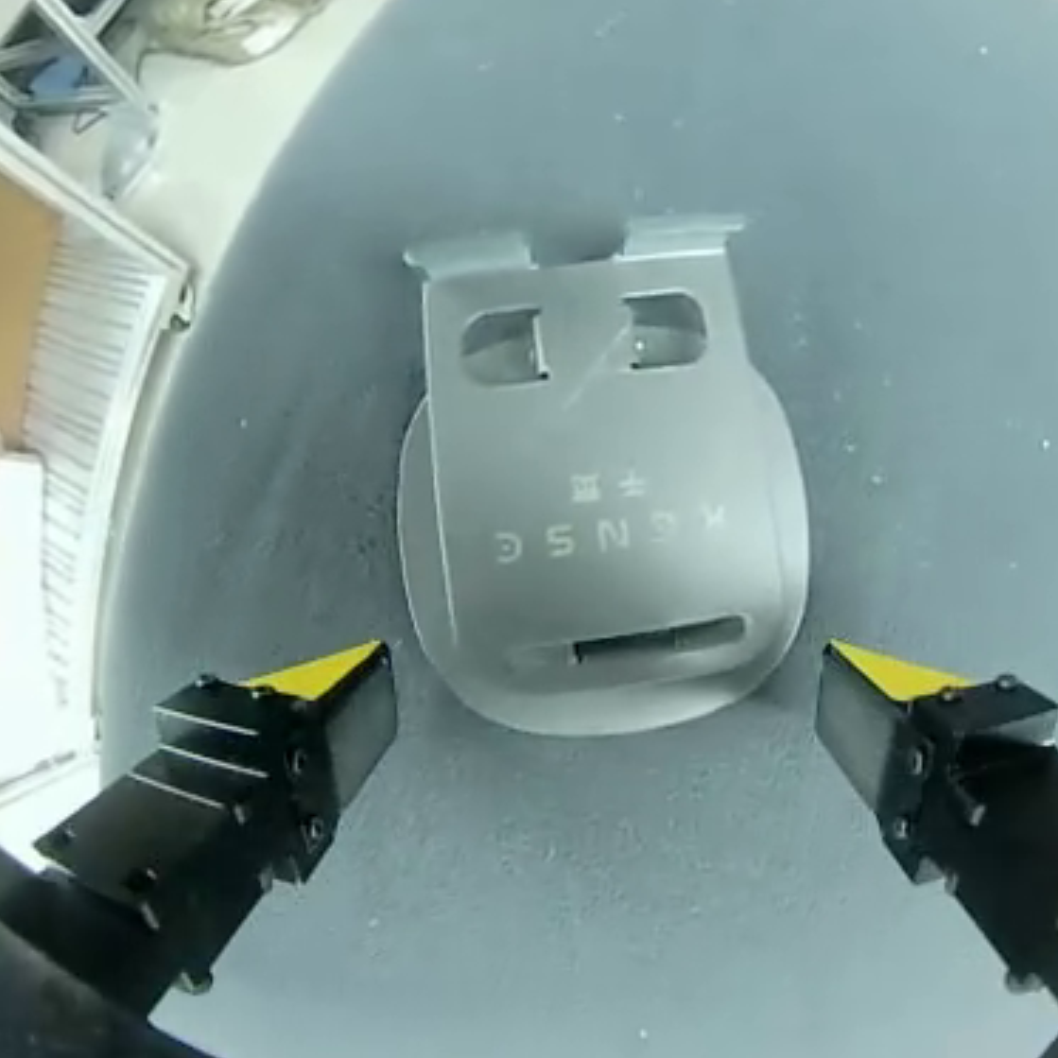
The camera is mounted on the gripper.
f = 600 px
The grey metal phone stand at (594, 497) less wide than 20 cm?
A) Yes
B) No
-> A)
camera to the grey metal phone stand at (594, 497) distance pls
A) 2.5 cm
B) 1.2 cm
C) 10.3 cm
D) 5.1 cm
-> C)
